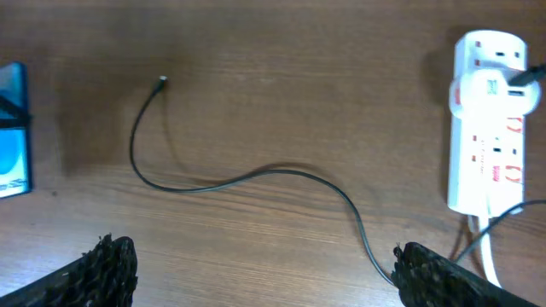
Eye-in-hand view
**Quick one: fingertip distance to the port at (514, 93)? Answer in meters. Return JSON.**
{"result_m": 0.310}

**Which way is the white adapter at (491, 105), left or right of the gripper jaws? Return JSON.**
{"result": "right"}

**How far in front of the end effector tip, along its axis, is the white adapter at (491, 105)? Answer in meters. Return JSON.**
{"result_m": 0.198}

